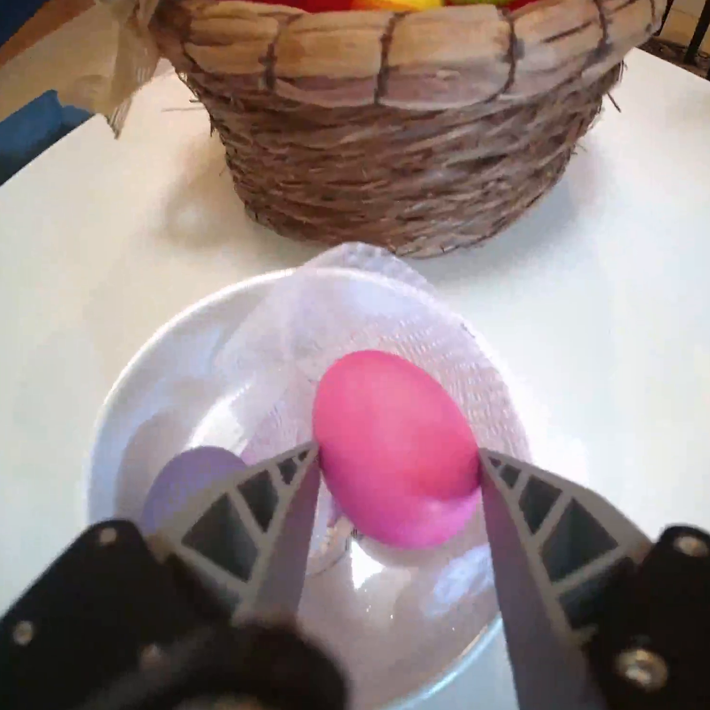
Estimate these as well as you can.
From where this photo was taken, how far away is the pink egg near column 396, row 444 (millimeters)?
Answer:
About 115 mm
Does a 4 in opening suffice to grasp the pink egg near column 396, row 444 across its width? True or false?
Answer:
True
